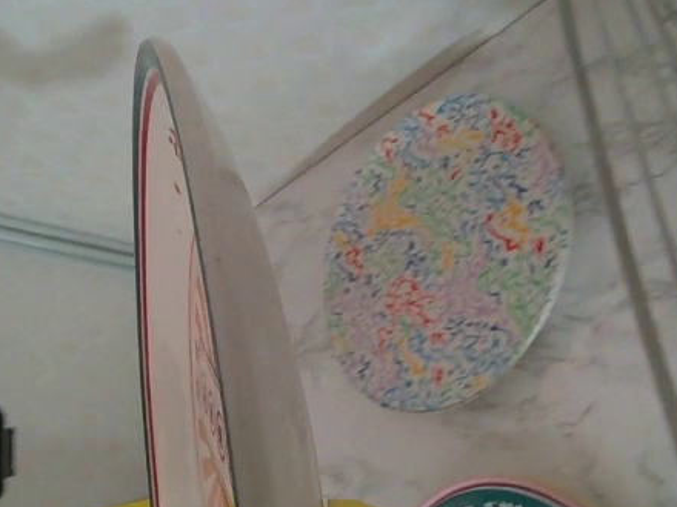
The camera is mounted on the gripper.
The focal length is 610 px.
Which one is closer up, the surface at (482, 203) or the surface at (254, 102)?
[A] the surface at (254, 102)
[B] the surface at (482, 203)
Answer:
B
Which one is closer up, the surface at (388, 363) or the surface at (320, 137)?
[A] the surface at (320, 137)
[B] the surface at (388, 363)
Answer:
B
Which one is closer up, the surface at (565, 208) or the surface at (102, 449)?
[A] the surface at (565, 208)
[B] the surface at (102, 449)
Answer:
A
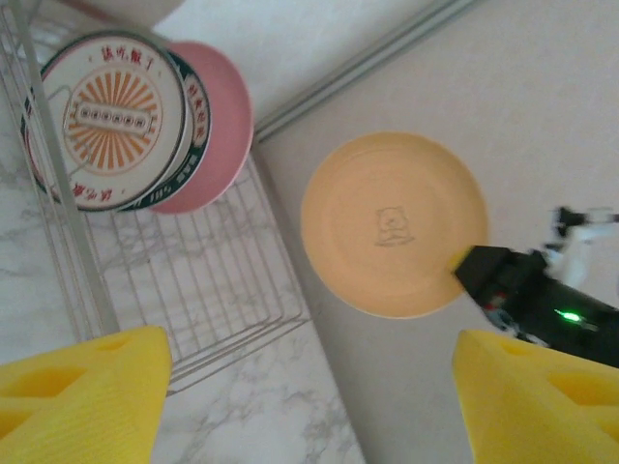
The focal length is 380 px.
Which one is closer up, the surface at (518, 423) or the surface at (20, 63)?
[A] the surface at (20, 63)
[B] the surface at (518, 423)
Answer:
B
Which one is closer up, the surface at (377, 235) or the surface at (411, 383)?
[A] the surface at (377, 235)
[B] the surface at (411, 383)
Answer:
A
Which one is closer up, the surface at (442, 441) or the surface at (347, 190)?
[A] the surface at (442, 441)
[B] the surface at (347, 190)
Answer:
B
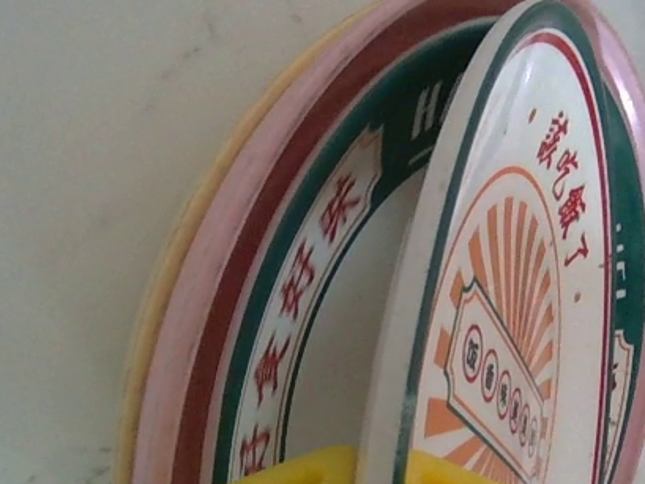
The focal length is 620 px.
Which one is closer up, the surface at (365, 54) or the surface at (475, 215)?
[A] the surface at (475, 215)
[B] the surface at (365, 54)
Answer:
B
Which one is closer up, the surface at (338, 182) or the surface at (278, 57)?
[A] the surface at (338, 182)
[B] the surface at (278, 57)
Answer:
A
